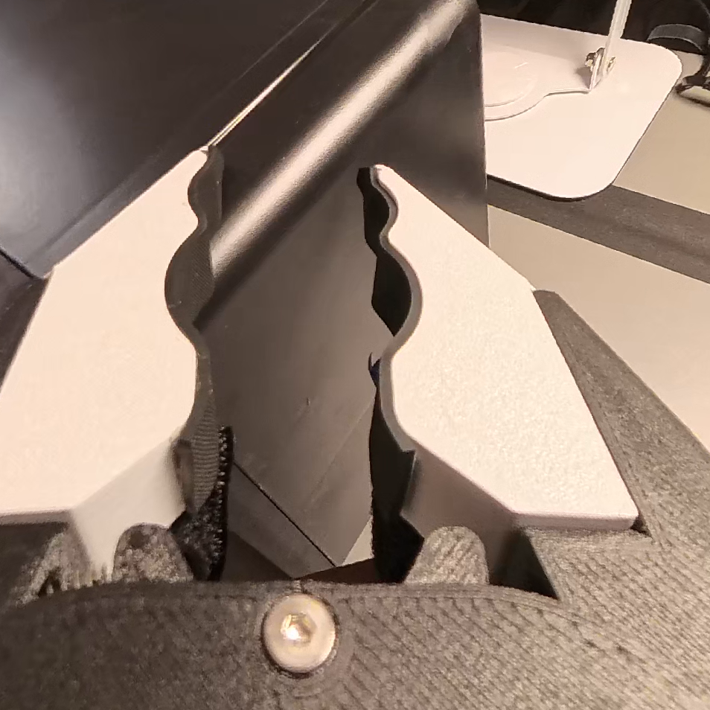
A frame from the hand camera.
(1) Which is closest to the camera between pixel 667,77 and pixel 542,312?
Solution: Pixel 542,312.
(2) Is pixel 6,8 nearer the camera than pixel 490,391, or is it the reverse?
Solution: Pixel 490,391.
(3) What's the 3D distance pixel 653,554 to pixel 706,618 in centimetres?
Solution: About 0.6 cm.
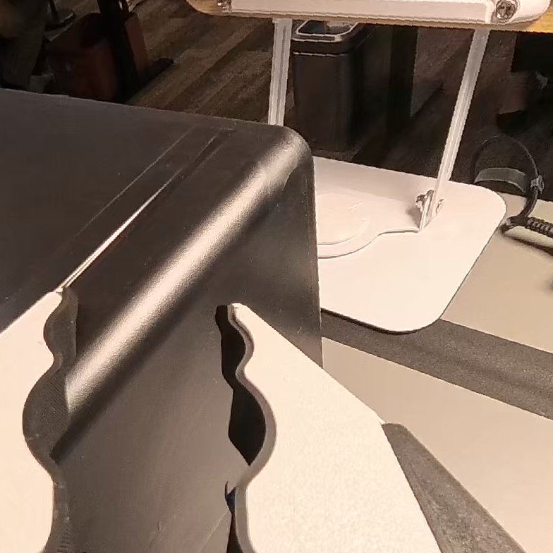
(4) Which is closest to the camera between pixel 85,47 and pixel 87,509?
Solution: Pixel 87,509.
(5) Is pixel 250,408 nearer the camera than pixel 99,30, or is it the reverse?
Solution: Pixel 250,408.
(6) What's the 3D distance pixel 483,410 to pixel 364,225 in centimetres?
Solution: About 18.1 cm.
